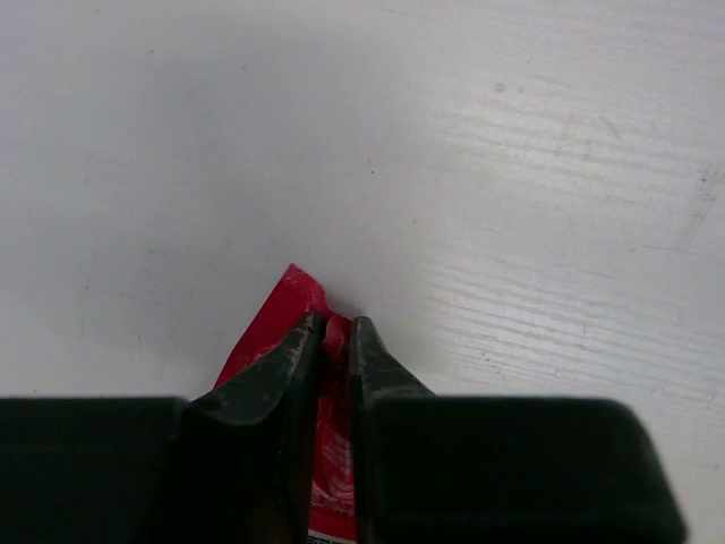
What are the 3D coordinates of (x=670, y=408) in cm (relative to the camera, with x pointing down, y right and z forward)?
(4.6, 10.9, 15.2)

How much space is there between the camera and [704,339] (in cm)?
14.3

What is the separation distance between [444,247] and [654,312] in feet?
0.23

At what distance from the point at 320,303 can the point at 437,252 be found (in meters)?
0.04

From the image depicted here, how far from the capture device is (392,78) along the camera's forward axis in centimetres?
12.6

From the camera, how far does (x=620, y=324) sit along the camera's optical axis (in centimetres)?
14.4

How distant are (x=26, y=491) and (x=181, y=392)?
0.463 ft

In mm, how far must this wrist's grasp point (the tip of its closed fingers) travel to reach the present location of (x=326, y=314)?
6

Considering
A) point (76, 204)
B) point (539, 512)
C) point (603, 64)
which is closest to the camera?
point (539, 512)

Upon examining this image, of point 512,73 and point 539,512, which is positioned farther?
point 512,73

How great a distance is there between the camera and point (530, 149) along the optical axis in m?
0.13

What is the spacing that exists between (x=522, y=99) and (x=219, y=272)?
0.351 ft

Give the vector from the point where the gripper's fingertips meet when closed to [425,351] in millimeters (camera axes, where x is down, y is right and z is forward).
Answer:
(9, 30, 2)

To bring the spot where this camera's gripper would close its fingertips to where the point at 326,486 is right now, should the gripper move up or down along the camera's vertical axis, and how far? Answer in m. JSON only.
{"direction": "down", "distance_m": 0.051}

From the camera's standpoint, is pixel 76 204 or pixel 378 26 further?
pixel 76 204

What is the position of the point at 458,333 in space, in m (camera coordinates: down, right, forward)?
(0.019, 0.035, 0.149)

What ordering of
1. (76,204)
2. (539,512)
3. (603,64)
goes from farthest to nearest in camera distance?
(76,204), (603,64), (539,512)

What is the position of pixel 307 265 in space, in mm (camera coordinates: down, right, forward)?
(-3, -15, 145)

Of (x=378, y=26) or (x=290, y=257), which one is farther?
(x=290, y=257)

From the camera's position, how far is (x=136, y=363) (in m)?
0.16

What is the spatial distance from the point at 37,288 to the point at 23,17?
0.277ft

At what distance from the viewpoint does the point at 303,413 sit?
10.1 cm

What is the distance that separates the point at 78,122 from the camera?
13.5cm

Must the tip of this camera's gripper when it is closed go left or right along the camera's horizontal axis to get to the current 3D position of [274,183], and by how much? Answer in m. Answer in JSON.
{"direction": "left", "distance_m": 0.019}

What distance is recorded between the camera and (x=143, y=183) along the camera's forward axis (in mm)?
140

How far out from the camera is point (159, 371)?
0.16m

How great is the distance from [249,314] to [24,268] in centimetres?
8.0
